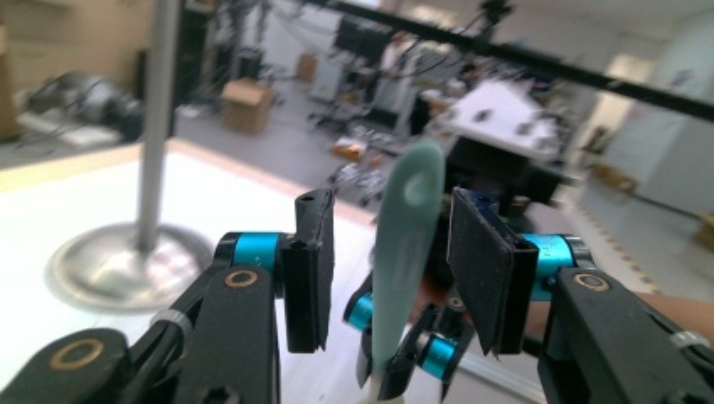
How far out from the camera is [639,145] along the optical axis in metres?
4.15

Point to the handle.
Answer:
(408, 244)

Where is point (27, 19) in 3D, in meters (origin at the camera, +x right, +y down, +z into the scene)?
(-1.870, -1.038, 2.068)

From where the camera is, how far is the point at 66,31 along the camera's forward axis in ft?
7.44

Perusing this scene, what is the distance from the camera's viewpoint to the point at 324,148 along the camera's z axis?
3057mm

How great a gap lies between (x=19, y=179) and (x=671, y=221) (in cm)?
540.3

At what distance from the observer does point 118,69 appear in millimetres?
2661

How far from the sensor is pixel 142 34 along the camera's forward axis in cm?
272.8

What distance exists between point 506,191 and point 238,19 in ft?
11.67

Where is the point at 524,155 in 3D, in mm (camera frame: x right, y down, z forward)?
(78, -22, 170)

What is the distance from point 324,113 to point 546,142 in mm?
3641

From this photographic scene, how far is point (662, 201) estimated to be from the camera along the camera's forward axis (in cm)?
397.8

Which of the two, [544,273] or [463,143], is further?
[463,143]

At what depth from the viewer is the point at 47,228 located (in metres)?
0.37

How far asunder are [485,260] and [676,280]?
3.47 m

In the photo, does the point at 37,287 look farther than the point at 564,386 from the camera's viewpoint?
Yes

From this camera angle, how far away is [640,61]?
420.5 cm

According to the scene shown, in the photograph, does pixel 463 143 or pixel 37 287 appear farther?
pixel 37 287
